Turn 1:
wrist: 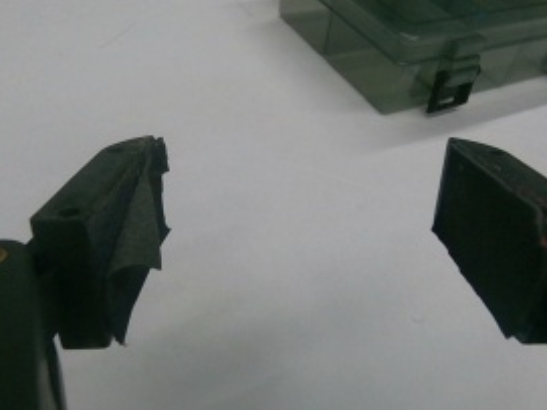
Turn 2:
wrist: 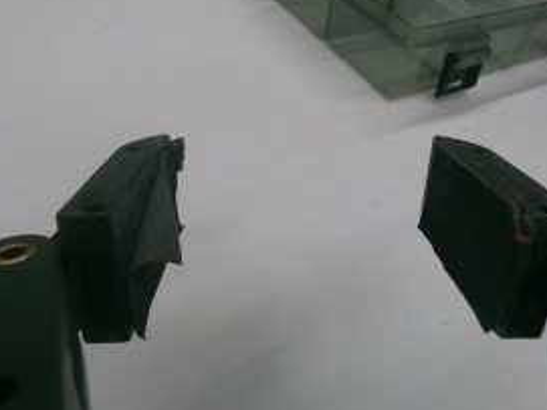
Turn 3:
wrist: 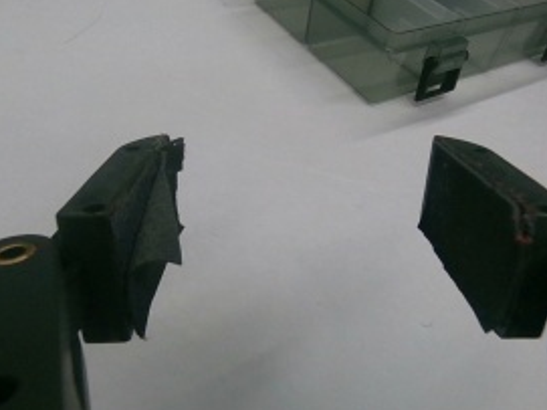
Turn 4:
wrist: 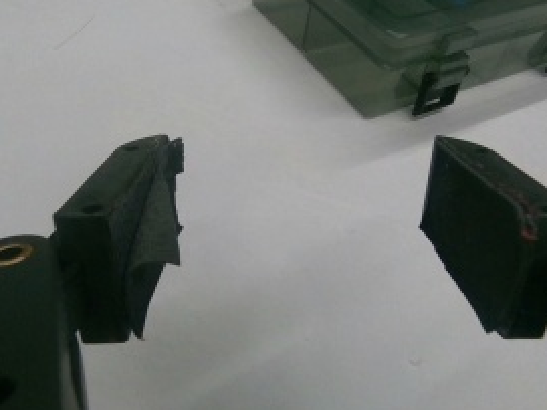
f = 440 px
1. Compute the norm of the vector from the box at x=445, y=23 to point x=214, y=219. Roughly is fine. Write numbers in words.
Fourteen centimetres
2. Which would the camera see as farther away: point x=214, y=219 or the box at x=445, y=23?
The box at x=445, y=23
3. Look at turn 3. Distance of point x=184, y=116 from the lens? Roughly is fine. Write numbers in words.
Twenty centimetres
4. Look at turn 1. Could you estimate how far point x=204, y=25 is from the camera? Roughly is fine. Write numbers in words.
Twenty-nine centimetres
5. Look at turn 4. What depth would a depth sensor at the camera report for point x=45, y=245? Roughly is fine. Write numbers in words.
Seven centimetres
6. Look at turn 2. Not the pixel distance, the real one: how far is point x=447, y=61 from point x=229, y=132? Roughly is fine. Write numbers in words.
Eleven centimetres
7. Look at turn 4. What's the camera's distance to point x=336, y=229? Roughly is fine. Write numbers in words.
Eighteen centimetres
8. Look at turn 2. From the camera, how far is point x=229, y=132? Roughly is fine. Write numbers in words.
Twenty centimetres
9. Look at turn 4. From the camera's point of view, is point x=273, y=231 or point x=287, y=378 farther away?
Point x=273, y=231
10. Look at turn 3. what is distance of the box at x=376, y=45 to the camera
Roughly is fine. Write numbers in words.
Twenty centimetres
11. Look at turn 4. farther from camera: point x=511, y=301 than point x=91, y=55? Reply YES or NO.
NO
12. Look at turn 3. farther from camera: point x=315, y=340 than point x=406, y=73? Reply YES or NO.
NO
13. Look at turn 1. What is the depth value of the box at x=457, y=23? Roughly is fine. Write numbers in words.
Twenty-two centimetres
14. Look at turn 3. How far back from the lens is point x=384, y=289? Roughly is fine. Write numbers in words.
Fifteen centimetres
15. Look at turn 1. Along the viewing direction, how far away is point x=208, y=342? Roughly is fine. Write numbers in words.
Fourteen centimetres
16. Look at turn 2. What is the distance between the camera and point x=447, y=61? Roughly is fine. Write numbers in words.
Twenty-one centimetres
